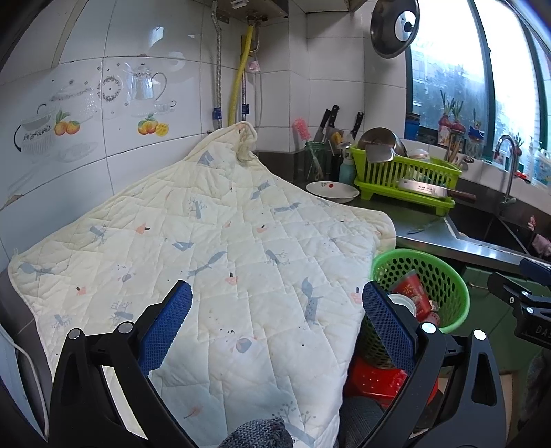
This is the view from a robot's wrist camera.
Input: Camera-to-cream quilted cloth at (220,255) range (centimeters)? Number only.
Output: 40.8
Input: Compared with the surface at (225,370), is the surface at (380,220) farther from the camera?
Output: yes
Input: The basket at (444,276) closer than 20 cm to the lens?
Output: no
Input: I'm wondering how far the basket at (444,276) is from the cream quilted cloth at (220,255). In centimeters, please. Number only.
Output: 54.5
